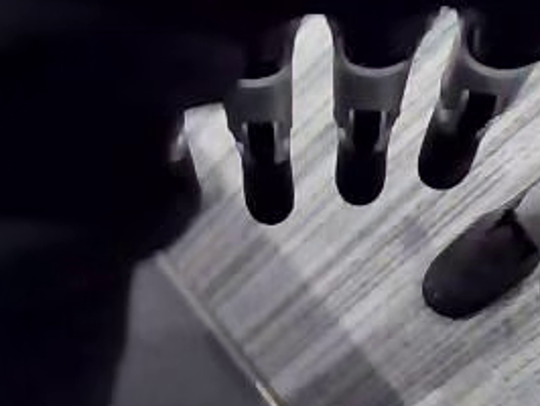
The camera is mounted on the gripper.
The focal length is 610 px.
Q: Please identify which of the point at <352, 295> and the point at <370, 100> is nearest the camera.
Options: the point at <370, 100> | the point at <352, 295>
A: the point at <370, 100>
Q: Please identify which of the point at <266, 41> and the point at <295, 271> is nearest the camera.
Options: the point at <295, 271> | the point at <266, 41>
A: the point at <266, 41>
Q: Please identify which of the point at <419, 23> and the point at <228, 250> is nearest the camera.
Options: the point at <419, 23> | the point at <228, 250>
A: the point at <419, 23>
Q: What distance is the point at <382, 368> from the camera at?
Options: 6.4 cm | 59.5 cm | 28.3 cm | 13.5 cm
A: 59.5 cm
Q: How much distance lies between the point at <382, 368> and the point at <266, 41>, point to point?
Options: 172.1 cm | 95.4 cm | 52.8 cm | 29.3 cm
A: 52.8 cm
